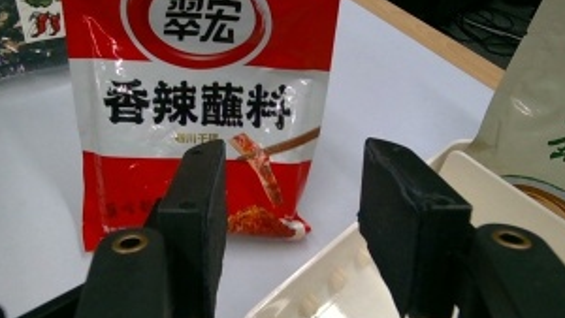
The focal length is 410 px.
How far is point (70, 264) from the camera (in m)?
0.26
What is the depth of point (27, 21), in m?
0.40
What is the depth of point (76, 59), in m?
0.22
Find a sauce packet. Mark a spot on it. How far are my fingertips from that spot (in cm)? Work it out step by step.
Where the fingertips would meet: pixel (291, 167), depth: about 11.2 cm
Sauce packet: pixel (196, 87), depth: about 22.8 cm
Forward = object depth - fingertip depth = 22.8 - 11.2 = 11.6 cm
Right of the fingertips: about -4.3 cm
Down from the fingertips: about -3.7 cm
Total distance = sqrt(forward^2 + right^2 + down^2) = sqrt(11.6^2 + (-4.3)^2 + (-3.7)^2) = 12.9 cm
